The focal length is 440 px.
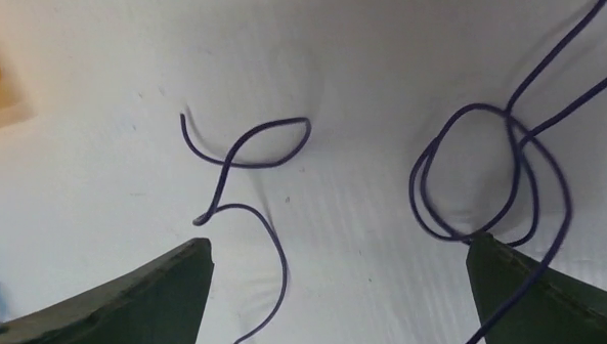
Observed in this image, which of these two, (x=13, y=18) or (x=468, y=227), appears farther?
(x=13, y=18)

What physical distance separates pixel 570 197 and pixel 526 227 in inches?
0.69

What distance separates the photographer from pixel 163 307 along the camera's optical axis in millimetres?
109

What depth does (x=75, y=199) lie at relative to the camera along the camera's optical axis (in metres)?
0.25

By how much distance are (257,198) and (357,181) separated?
4.8cm

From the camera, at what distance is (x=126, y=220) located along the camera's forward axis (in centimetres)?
24.1

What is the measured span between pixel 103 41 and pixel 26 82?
0.06m

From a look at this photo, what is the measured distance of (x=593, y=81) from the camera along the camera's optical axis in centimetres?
11.4

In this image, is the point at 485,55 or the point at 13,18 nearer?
the point at 485,55

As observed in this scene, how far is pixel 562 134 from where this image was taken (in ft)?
0.41

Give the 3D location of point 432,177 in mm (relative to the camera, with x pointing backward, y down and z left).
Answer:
(-149, 2, -44)

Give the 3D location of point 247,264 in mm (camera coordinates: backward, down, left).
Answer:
(-213, 44, 26)

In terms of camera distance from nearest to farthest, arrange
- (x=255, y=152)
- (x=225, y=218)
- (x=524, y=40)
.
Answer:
(x=524, y=40) → (x=255, y=152) → (x=225, y=218)

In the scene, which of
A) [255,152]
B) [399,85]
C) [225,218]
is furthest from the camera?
[225,218]

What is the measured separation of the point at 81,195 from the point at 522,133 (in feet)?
0.73

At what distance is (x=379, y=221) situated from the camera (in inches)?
6.57

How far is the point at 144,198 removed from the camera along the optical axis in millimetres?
225

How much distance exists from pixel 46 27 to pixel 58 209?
0.358ft

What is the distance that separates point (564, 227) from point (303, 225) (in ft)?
0.32

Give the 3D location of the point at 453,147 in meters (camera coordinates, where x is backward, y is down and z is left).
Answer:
(-0.141, -0.008, -0.049)

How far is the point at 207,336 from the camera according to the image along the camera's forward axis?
0.840 ft

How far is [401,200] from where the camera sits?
158 mm

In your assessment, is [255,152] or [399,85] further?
[255,152]
